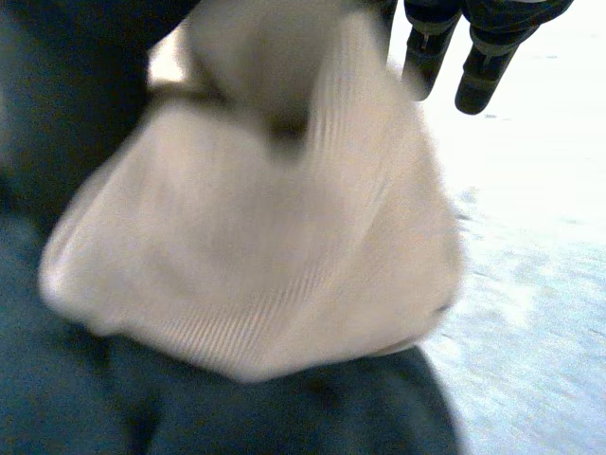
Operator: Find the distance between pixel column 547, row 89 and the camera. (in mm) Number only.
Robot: 496
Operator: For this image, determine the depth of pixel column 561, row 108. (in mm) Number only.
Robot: 493
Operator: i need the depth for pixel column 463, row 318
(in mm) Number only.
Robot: 519
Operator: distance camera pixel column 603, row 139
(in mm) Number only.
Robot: 485
